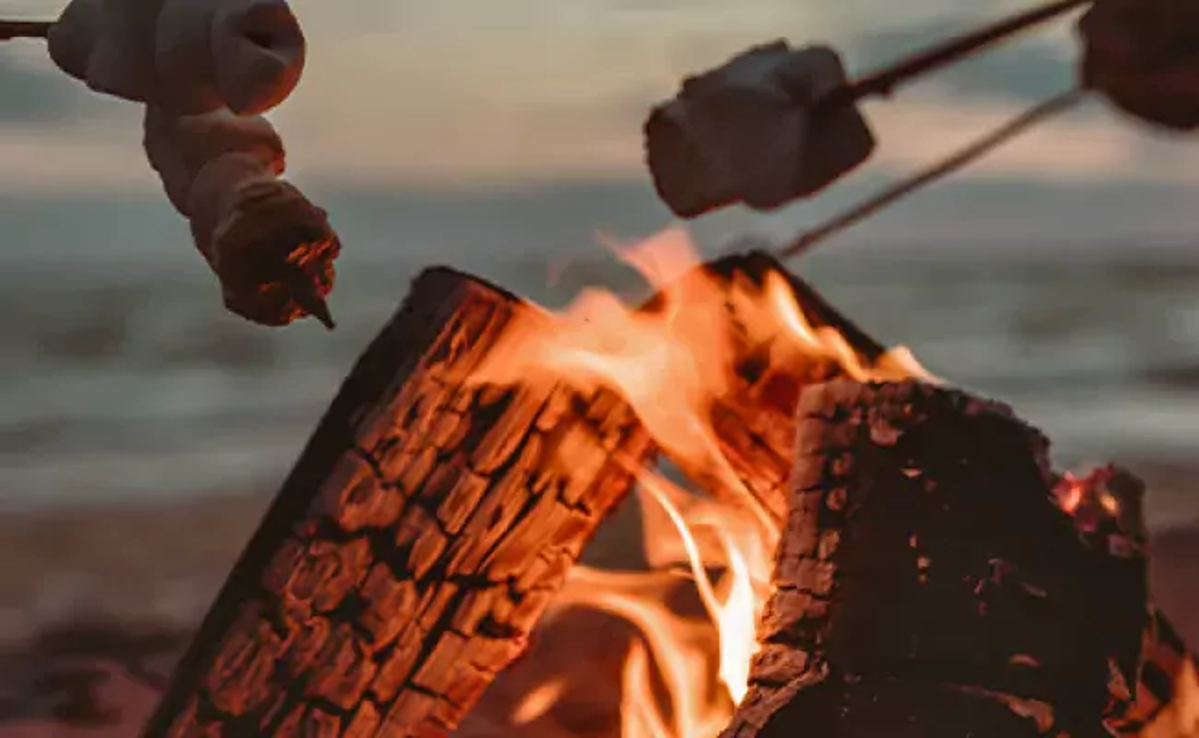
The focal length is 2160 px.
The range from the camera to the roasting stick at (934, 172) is 54.8 centimeters.
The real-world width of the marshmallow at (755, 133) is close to 3.9 centimeters.
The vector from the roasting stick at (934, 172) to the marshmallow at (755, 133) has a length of 4.8 centimeters.
